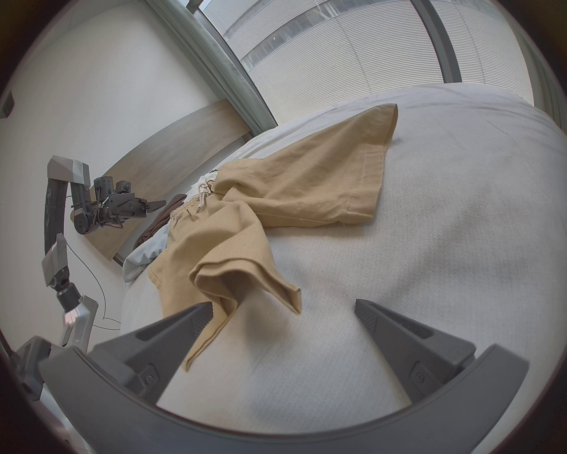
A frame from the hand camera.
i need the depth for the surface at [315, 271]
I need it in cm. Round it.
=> 11 cm from the camera.
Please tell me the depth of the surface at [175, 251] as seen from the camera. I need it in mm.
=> The camera is 136 mm from the surface at [175, 251].
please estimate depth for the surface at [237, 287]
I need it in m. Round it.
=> I'd say 0.14 m.
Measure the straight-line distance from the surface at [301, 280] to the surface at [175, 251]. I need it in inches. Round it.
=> Roughly 5 in.
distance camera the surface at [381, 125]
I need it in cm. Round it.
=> Its depth is about 16 cm.
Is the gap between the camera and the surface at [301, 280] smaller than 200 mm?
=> Yes
